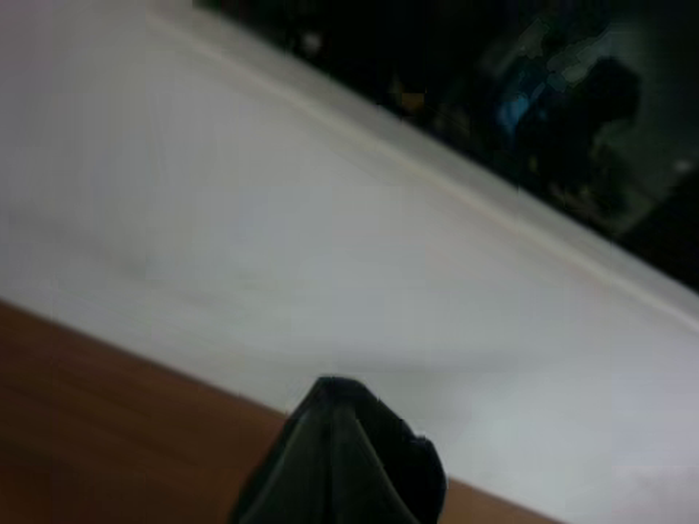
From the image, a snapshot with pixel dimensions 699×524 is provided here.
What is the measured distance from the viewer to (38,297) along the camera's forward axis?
529 mm

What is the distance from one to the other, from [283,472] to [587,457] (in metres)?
0.721

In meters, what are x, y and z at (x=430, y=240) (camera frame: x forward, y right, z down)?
(0.479, 0.080, -0.021)

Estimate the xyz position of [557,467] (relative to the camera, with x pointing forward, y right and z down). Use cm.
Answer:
(67.1, 29.2, 29.1)

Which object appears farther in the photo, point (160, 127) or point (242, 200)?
point (242, 200)

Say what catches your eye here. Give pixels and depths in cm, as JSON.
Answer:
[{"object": "white wall", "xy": [159, 219], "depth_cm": 47.2}]

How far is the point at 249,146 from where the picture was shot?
43.0 centimetres

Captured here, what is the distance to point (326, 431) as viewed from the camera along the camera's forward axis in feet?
0.261

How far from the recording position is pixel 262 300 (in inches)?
20.66

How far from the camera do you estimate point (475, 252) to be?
48.5 centimetres

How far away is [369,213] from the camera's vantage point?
46.4 centimetres

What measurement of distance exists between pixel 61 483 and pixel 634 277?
23.73 inches

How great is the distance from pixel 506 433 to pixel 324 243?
37.2cm

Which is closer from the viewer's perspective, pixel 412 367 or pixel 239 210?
pixel 239 210

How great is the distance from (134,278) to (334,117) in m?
0.284

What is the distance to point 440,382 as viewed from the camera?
0.585 metres

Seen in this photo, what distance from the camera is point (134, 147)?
433mm

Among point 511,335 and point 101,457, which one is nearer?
point 101,457
